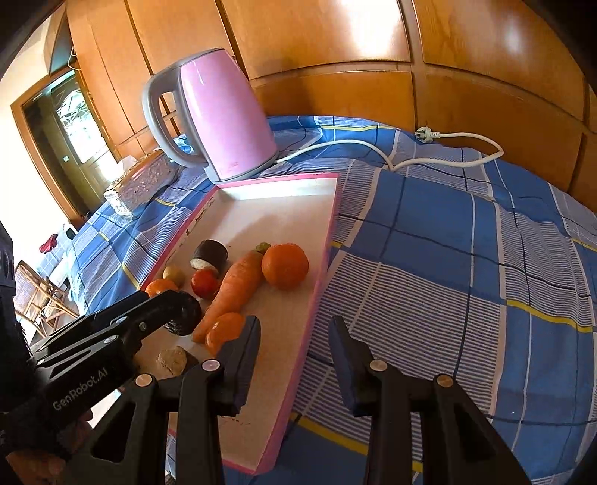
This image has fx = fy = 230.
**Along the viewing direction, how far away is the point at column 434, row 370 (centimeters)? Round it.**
I'd say 13 cm.

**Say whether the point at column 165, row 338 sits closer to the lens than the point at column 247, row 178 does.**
yes

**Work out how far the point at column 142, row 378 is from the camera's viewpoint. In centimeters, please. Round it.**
Its depth is about 6 cm.

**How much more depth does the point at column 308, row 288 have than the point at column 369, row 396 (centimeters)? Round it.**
That's about 13 cm.

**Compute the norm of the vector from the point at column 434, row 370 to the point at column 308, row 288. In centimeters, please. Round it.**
13 cm

